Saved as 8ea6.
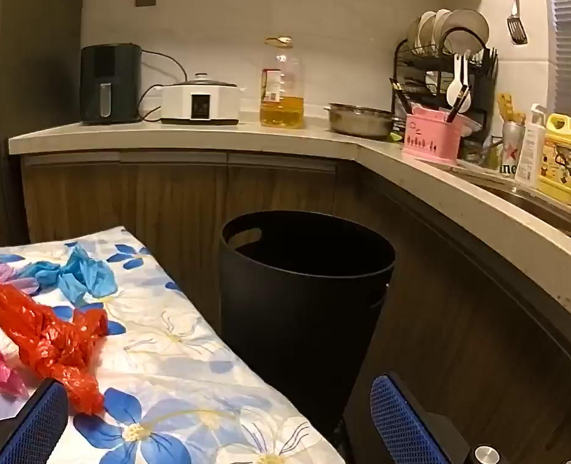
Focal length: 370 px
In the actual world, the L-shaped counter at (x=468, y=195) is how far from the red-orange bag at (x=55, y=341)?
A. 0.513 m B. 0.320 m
A.
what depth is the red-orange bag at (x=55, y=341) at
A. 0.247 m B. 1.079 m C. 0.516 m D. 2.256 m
A.
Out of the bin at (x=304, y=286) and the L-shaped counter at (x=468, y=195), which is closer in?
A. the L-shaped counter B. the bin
B.
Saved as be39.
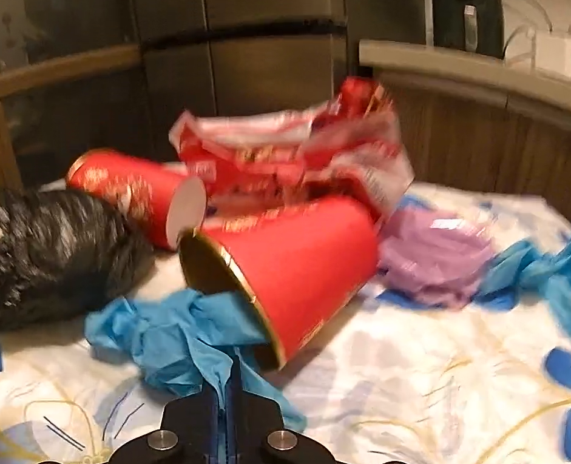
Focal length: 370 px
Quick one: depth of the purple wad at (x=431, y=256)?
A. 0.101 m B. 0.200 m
B.
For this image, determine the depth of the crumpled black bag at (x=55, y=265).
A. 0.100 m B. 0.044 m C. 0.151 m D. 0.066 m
C.
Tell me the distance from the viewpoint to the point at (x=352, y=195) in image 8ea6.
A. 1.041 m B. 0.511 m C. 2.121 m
A.
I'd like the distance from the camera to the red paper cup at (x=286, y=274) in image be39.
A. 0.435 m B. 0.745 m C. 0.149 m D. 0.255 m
C.
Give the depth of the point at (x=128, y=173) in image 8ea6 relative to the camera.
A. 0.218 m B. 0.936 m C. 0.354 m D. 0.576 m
B.
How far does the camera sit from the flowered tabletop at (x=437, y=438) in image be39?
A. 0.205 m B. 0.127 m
B.
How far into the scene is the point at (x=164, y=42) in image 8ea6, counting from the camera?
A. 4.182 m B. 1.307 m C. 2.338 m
B.
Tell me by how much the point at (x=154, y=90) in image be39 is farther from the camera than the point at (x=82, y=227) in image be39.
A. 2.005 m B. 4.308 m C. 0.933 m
C.
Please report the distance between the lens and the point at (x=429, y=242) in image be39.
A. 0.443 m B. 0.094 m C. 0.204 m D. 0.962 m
C.
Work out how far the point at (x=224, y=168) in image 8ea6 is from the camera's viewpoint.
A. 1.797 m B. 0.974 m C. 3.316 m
B.
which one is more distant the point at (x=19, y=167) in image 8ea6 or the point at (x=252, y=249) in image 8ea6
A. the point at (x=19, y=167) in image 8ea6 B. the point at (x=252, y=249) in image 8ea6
A.
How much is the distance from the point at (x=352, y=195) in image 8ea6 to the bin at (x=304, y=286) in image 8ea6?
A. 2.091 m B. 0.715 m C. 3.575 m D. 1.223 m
B.
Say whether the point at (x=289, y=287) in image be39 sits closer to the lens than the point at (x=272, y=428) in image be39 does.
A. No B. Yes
A.
